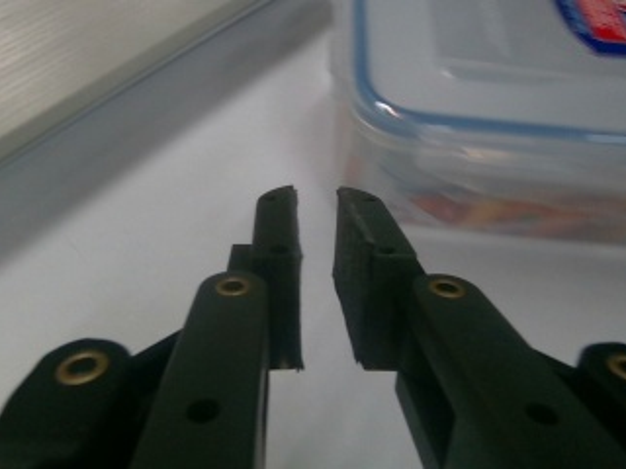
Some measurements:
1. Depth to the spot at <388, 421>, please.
The spot at <388, 421> sits about 5.8 in away.
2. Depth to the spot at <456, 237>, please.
The spot at <456, 237> sits about 7.4 in away.
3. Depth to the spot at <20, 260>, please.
The spot at <20, 260> sits about 6.2 in away.
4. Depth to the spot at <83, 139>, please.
The spot at <83, 139> sits about 7.5 in away.
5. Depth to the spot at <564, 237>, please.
The spot at <564, 237> sits about 7.6 in away.
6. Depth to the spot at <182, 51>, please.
The spot at <182, 51> sits about 8.8 in away.
